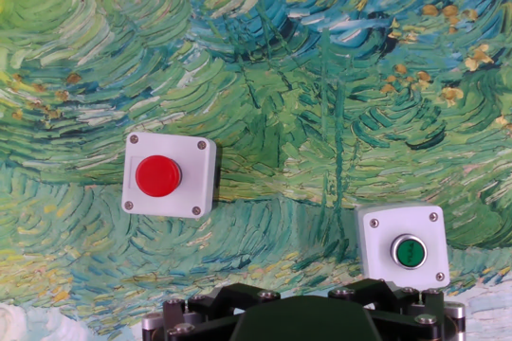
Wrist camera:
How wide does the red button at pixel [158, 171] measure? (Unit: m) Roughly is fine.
0.04 meters
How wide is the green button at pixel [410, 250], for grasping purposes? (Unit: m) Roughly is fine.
0.02 meters
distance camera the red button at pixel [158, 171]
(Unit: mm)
356 millimeters
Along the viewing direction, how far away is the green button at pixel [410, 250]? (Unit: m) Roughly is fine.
0.37 meters
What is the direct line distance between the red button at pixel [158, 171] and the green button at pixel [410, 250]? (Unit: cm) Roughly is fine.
22 centimeters
